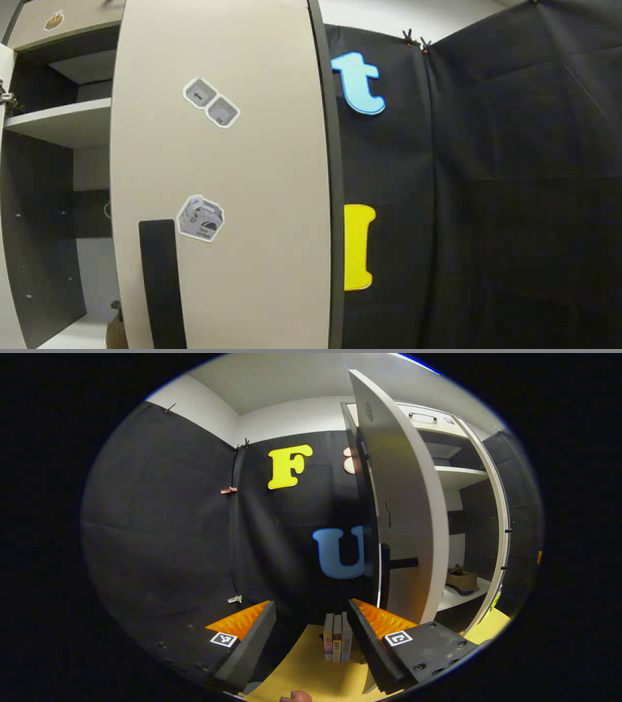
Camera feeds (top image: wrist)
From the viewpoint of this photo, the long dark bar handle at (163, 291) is eleven inches away.
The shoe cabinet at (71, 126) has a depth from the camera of seventeen inches.
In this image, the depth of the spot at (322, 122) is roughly seventeen inches.
